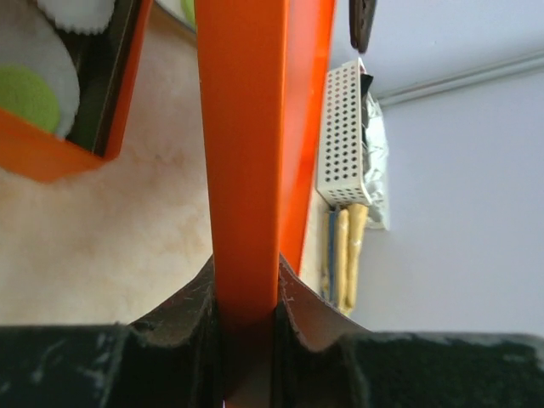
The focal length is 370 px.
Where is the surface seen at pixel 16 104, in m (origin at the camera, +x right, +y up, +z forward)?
(-0.147, 0.057, 0.205)

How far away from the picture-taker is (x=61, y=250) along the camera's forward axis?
0.761 ft

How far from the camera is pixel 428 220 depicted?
0.727 meters

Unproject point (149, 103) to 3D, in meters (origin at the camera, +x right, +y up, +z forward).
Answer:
(-0.108, 0.088, 0.319)

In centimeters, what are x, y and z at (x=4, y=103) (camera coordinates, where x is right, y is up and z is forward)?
(-15.0, 5.6, 19.9)

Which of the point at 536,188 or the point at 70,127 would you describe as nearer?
the point at 70,127

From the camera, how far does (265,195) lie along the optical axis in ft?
0.261

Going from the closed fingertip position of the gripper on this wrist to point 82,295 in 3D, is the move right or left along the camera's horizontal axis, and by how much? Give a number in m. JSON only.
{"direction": "left", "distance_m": 0.118}

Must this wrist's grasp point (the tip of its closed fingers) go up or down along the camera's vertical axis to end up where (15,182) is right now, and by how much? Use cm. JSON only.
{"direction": "up", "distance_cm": 3.4}

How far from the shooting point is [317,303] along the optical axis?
92mm

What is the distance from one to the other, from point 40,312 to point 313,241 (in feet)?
1.446

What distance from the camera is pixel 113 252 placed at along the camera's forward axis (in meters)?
0.267

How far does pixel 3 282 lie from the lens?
0.200 m

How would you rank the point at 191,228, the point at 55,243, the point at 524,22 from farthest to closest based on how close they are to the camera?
1. the point at 524,22
2. the point at 191,228
3. the point at 55,243

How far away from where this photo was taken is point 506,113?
0.741 m

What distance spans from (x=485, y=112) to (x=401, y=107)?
175 mm

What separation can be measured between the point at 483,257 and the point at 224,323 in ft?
2.272

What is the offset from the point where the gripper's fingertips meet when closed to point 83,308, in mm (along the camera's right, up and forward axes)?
(-117, -48, 92)

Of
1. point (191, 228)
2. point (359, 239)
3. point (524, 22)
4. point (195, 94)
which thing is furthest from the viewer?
point (524, 22)

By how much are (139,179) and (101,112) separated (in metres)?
0.082

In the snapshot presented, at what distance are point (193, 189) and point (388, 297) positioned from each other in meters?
0.492

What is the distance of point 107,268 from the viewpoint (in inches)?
10.26

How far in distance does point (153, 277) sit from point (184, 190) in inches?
3.47

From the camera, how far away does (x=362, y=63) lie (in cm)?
72.6

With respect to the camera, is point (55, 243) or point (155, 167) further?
point (155, 167)

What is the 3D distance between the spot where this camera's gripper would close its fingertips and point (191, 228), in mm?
209
